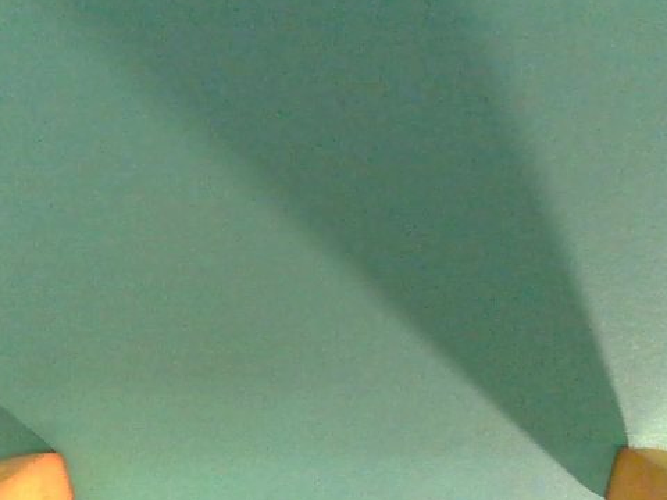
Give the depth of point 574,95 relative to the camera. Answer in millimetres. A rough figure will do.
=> 69 millimetres
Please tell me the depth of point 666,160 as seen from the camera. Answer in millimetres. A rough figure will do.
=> 71 millimetres
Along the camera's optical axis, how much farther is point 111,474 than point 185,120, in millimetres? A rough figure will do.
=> 22 millimetres
